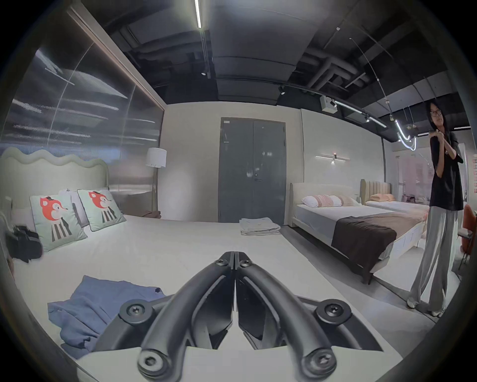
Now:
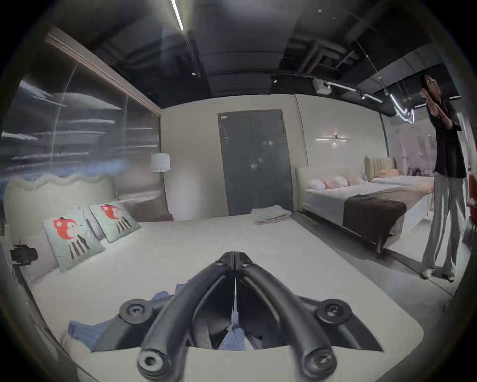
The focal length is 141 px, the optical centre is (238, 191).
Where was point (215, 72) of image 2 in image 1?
[224, 75]
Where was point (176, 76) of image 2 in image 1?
[186, 74]
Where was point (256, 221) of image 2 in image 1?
[243, 232]
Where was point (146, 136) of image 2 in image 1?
[146, 129]
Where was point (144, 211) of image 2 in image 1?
[132, 204]
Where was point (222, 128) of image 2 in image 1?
[223, 132]
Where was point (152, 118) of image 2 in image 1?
[155, 111]
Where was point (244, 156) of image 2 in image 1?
[241, 163]
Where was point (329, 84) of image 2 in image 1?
[335, 103]
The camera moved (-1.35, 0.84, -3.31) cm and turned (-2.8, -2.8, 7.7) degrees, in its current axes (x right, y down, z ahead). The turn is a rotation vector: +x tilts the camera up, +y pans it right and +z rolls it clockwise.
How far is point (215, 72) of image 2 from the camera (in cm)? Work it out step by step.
Same point in image 1: (224, 75)
Lens distortion: too large to triangulate
Depth by eye ≈ 188.4 cm
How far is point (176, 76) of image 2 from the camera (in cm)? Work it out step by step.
Same point in image 1: (186, 74)
Lens distortion: too large to triangulate
Depth by eye ≈ 264.0 cm
